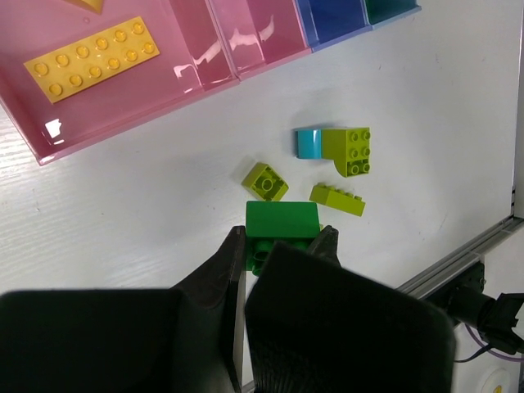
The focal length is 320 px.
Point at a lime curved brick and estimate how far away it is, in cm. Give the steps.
Location: (330, 196)
Endpoints: (311, 190), (364, 207)
Size in pixels = √((364 - 311)² + (207 - 190)²) = 56 px
Real size ≈ 7.0 cm
Distance from the camera = focal length × real size / size in pixels = 320 × 7.0 / 56 = 40.0 cm
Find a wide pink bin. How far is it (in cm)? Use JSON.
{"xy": [191, 69], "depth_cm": 29.8}
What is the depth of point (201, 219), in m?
0.336
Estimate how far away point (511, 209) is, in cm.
67.5
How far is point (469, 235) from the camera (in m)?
0.604
